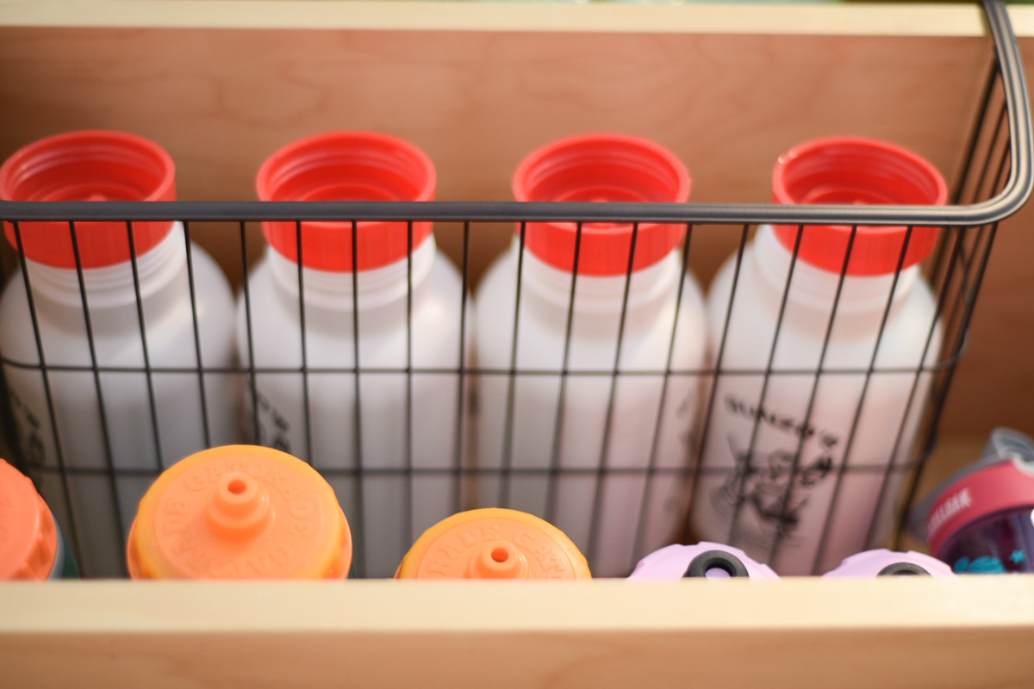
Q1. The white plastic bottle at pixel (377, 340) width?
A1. 7.8cm

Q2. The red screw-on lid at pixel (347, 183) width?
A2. 5.9cm

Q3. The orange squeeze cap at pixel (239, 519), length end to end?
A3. 5.8cm

